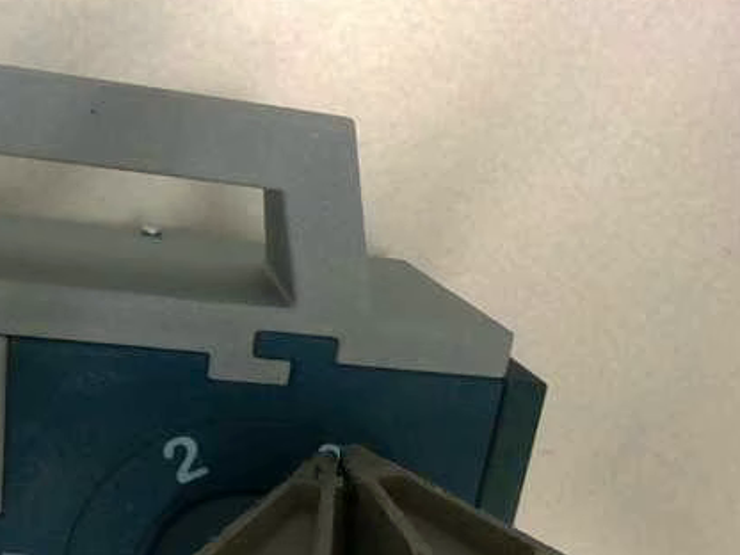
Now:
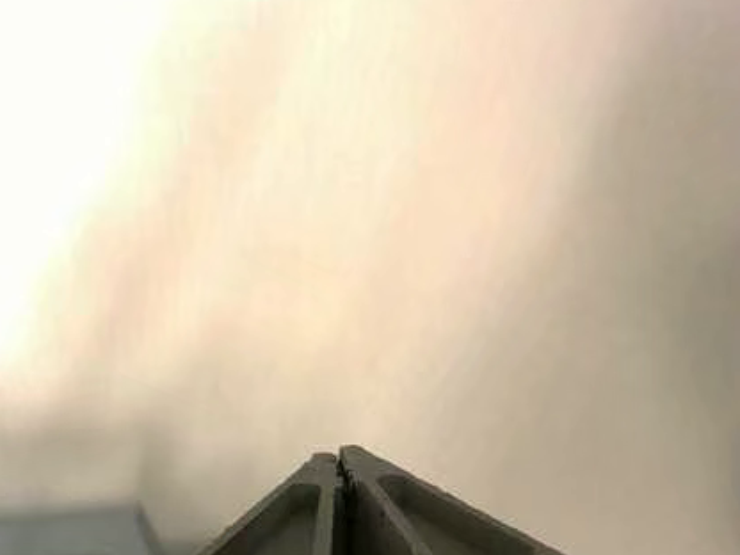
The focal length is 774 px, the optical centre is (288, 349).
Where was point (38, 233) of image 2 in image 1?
out of view
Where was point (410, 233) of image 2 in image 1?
out of view
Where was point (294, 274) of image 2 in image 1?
out of view
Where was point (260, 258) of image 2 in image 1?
out of view
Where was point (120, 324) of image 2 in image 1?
out of view
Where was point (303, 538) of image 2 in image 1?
on the gripper
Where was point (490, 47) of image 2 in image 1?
out of view
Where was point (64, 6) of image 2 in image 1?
out of view
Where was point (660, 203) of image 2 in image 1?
out of view
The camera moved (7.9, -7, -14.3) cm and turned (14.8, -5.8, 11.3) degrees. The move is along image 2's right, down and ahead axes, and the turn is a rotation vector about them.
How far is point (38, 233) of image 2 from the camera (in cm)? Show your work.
Same point in image 1: out of view, so can't triangulate
Depth by eye ≈ 36.6 cm
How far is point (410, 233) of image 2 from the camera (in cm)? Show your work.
Same point in image 1: out of view, so can't triangulate
Depth by eye ≈ 38.5 cm
